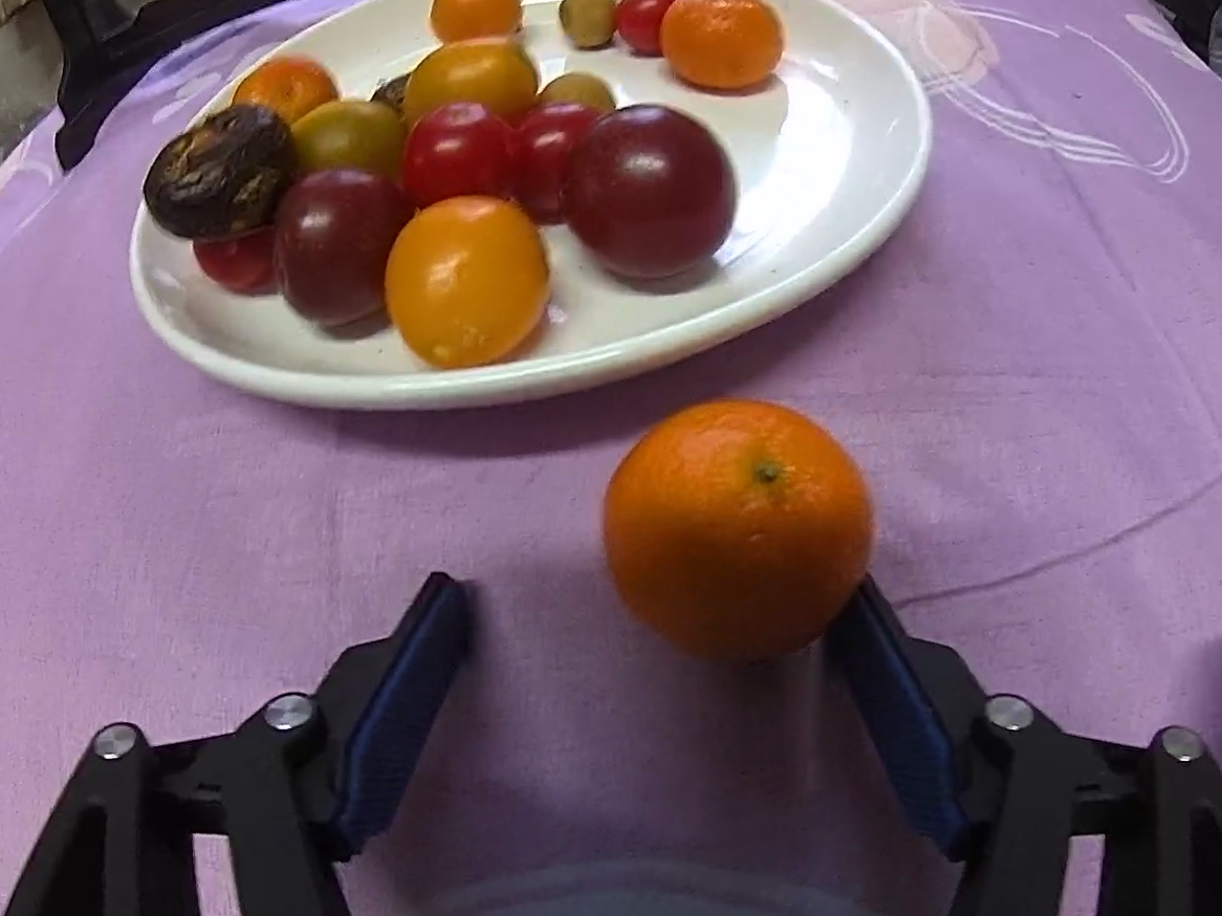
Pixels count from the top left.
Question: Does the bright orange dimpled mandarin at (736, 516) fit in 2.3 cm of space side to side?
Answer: no

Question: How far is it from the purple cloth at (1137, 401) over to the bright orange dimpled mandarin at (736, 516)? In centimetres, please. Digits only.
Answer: 13.4

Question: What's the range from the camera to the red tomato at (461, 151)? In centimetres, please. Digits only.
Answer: 13.4

